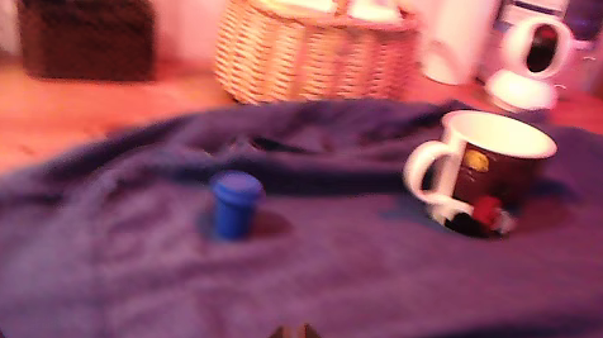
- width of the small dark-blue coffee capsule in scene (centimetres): 3
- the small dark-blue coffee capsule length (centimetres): 5
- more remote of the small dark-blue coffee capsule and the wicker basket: wicker basket
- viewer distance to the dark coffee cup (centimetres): 44
